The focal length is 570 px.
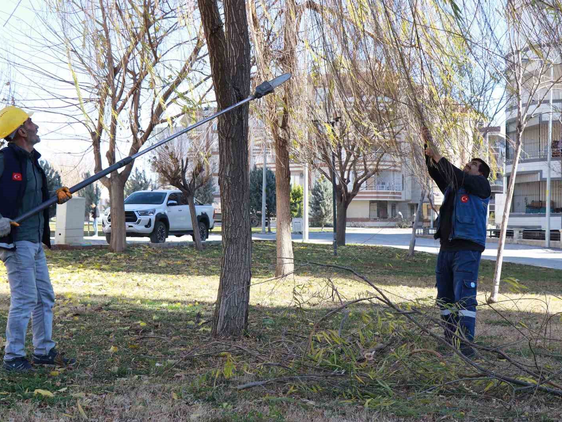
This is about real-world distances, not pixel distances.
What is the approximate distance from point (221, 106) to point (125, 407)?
295cm

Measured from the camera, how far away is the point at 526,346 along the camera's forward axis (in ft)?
18.4

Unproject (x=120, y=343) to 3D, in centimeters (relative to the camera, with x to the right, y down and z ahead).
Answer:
(-146, 120, 522)

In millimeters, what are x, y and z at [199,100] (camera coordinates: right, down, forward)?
(-991, -1351, 7021)

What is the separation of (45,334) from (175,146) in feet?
42.0

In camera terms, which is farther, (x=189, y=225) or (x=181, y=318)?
(x=189, y=225)

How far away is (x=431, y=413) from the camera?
3474 millimetres

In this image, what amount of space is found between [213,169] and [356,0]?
14.0 meters

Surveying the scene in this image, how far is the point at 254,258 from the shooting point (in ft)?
50.0

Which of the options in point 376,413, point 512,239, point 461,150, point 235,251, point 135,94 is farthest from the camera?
point 512,239

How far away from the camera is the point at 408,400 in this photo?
363cm

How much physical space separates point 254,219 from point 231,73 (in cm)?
3808

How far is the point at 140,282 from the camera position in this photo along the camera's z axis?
10073mm

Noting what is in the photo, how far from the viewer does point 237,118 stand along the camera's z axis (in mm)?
5426

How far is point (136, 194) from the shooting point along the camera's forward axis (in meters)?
20.2

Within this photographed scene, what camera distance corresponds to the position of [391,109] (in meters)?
4.72

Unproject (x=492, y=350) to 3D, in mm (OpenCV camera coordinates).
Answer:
(1505, 996, 4092)

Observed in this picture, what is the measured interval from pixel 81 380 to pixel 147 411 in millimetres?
902

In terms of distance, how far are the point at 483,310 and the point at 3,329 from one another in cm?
607

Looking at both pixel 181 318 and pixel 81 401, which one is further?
pixel 181 318

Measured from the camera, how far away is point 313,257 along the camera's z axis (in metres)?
16.4

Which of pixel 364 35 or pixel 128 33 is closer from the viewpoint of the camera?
pixel 364 35

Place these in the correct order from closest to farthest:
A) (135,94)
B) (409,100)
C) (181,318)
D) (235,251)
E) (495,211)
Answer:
(409,100) → (235,251) → (181,318) → (135,94) → (495,211)
